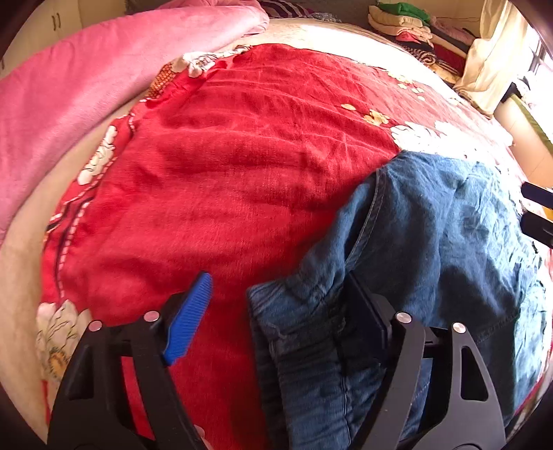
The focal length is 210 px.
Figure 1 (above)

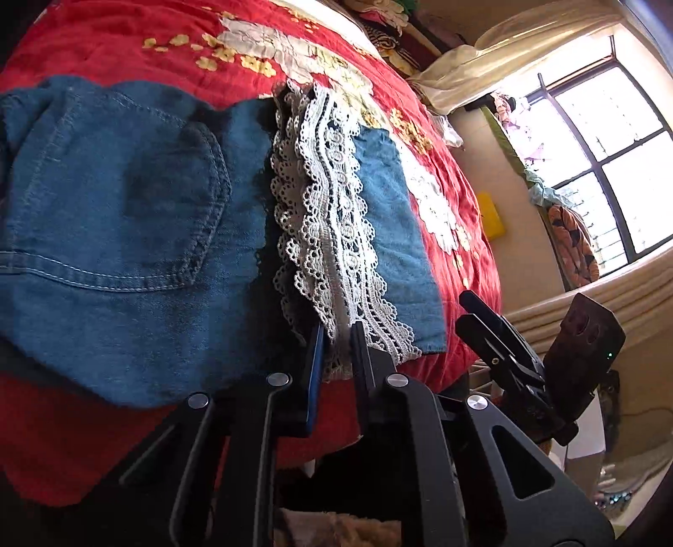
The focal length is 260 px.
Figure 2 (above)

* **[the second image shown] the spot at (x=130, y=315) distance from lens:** 3.0 inches
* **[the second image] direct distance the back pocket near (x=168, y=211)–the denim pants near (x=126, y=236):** 0.9 inches
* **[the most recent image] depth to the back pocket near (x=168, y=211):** 3.9 inches
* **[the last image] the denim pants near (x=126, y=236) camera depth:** 3.3 inches
